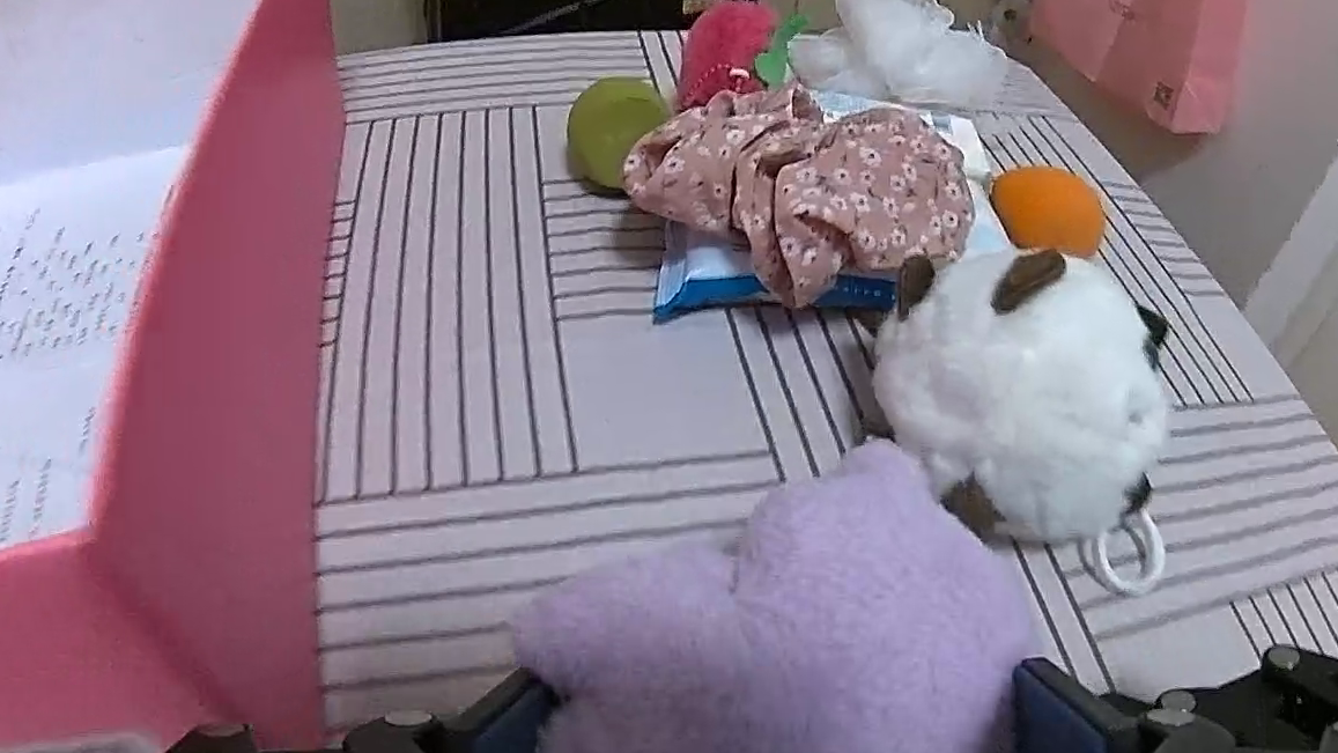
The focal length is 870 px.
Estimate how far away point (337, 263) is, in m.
0.261
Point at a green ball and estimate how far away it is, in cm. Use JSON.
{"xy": [610, 130], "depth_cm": 28.1}
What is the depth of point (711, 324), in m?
0.271
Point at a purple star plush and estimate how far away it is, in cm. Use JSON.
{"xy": [773, 650], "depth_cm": 13.1}
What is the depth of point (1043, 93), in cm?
43.0
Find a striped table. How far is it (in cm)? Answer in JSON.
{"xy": [450, 315], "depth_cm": 25.6}
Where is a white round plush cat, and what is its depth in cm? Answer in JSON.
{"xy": [1022, 406], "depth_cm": 19.6}
